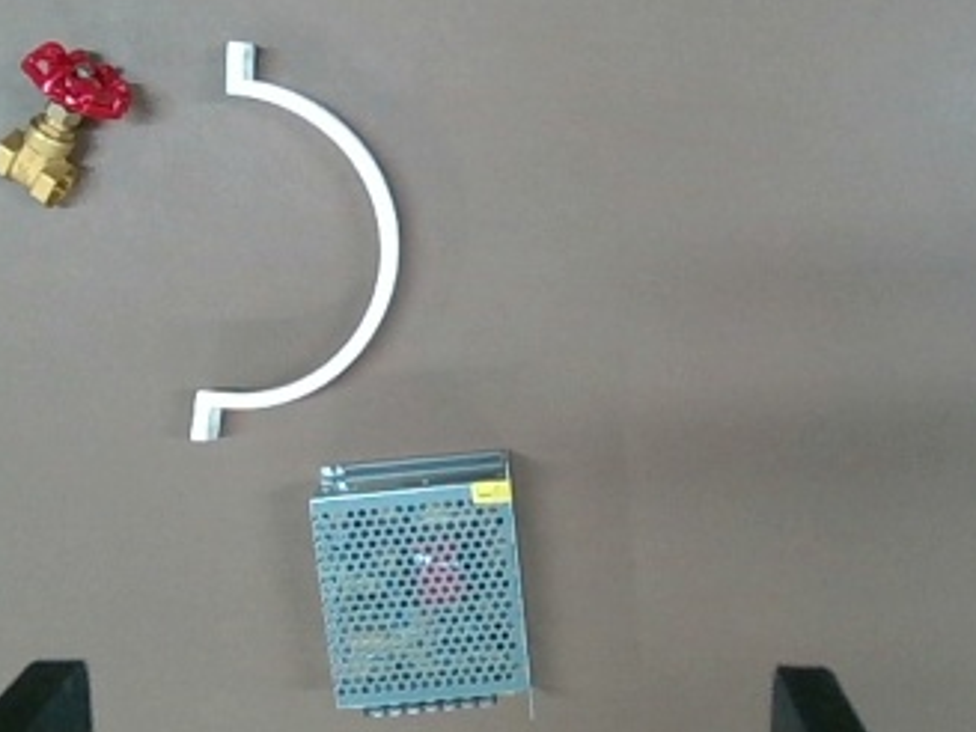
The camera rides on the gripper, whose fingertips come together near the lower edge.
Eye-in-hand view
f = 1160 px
Q: how far sideways is the red handle from the tool tip
Measure in m. Digits only. Positive means left.
A: +0.183
Q: How do I get my jaws over to the white curved bracket? Need all three directions. Measure in m. Digits only. Use signs: + is left and up and forward.
A: [+0.117, +0.140, +0.402]
Q: Looking at this photo, what's the depth of the red handle? Measure in m. Digits only.
A: 0.540
Q: Gripper vs the red handle in the camera picture: move up or move down to point straight at it?
A: up
